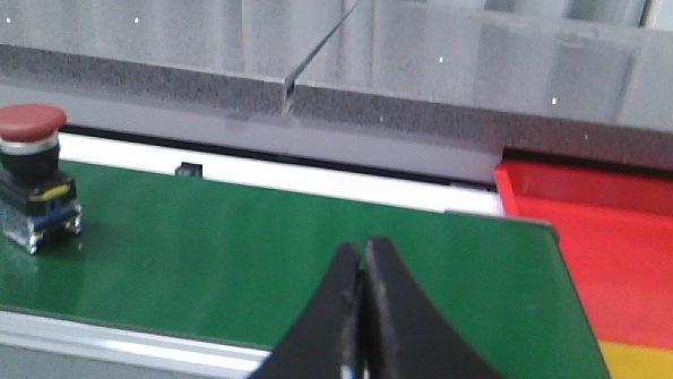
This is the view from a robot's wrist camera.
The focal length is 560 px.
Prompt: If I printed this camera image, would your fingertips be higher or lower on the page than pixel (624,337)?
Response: higher

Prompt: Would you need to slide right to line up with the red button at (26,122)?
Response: no

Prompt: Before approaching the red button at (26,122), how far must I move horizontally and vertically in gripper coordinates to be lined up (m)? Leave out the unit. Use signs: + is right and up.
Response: (-0.171, -0.024)

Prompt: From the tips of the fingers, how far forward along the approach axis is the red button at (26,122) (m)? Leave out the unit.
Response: 0.167

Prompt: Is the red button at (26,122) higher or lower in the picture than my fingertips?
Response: higher

